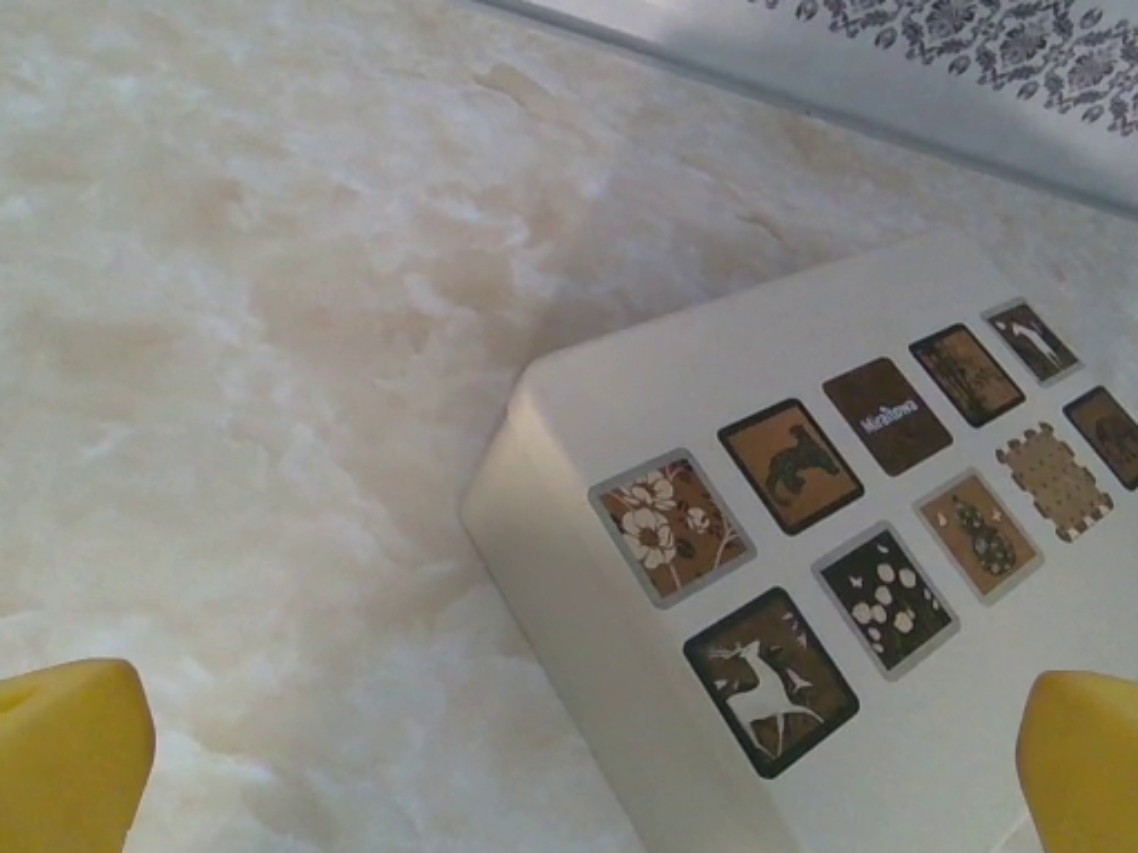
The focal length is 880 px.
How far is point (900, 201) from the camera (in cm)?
54.4
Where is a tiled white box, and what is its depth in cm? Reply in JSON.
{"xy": [860, 517], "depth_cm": 27.2}
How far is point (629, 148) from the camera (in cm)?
47.6
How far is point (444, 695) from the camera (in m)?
0.28
